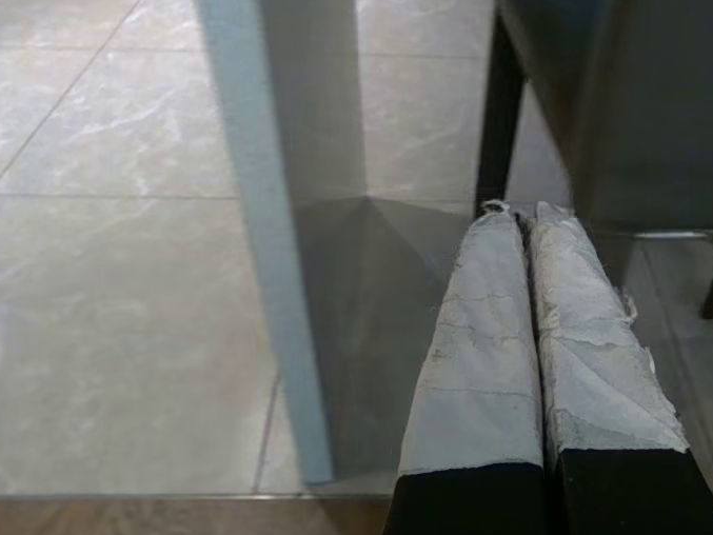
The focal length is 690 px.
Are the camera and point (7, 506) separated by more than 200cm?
no
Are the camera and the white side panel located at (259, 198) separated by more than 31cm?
yes
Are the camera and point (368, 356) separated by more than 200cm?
no
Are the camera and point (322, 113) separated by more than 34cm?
yes
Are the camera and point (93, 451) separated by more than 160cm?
no
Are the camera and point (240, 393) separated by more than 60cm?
yes
